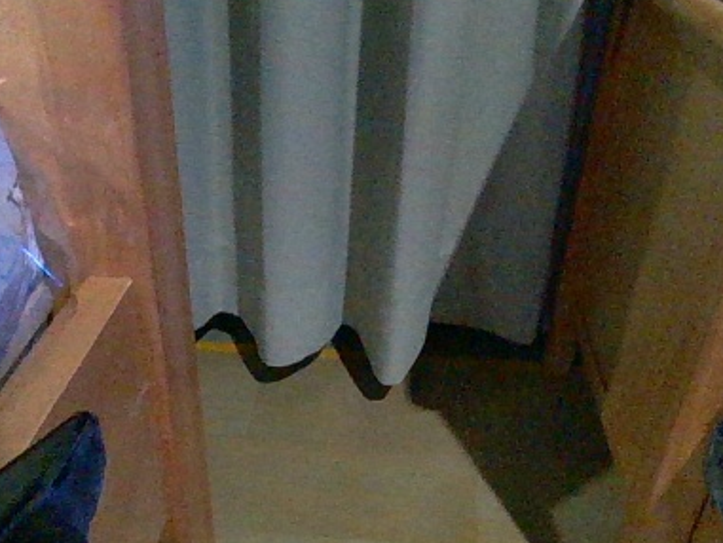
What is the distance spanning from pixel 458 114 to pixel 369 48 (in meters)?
0.113

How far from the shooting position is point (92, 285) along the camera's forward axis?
0.342 meters

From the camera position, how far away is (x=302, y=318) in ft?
2.910

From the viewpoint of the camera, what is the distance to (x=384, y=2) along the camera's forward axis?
718 mm

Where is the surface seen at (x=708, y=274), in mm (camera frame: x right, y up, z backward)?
(211, -2, -466)

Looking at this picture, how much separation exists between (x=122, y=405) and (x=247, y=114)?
0.488 metres

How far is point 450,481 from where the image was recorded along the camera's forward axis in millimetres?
806

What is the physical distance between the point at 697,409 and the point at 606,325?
19.6cm

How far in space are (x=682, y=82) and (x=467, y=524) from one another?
0.457 metres

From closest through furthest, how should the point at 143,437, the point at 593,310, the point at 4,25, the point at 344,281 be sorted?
the point at 4,25
the point at 143,437
the point at 593,310
the point at 344,281

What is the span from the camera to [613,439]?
2.047ft

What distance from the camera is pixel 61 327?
1.010 ft

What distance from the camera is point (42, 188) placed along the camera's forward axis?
323mm

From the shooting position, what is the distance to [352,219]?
87.0 centimetres

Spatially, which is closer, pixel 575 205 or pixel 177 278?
pixel 177 278

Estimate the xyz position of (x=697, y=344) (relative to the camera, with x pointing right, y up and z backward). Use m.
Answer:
(0.208, -0.045, -0.475)

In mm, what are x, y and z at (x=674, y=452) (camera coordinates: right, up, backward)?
(210, -122, -513)

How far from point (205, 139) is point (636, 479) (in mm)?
514

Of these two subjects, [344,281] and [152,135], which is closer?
[152,135]

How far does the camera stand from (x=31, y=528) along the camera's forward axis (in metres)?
0.080

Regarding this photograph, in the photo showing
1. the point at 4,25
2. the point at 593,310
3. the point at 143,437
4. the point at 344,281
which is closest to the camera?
the point at 4,25

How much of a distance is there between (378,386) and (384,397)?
0.024 meters

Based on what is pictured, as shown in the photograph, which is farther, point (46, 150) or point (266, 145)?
point (266, 145)
